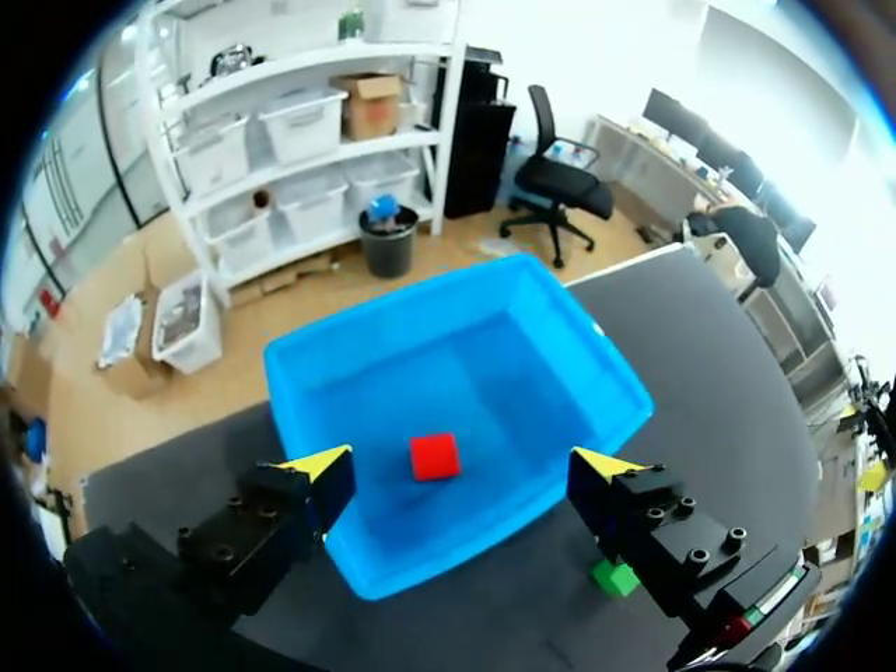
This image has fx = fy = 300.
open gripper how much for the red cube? roughly 3.1 centimetres
